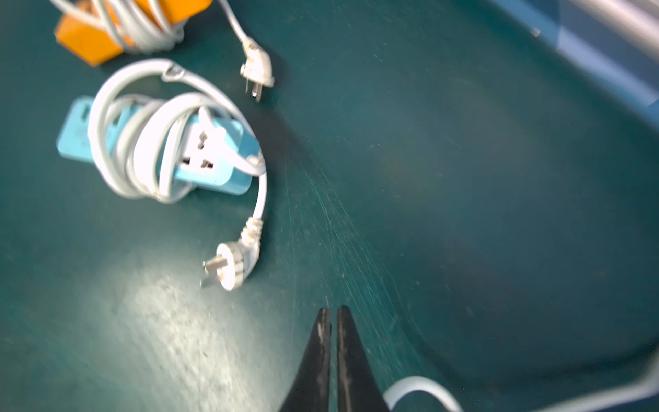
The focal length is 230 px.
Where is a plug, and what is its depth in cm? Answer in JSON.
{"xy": [257, 67], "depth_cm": 24.1}
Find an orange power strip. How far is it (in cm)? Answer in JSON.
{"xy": [88, 42], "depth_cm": 24.8}
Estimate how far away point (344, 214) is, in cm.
23.1
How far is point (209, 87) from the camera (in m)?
0.19
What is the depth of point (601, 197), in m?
0.24
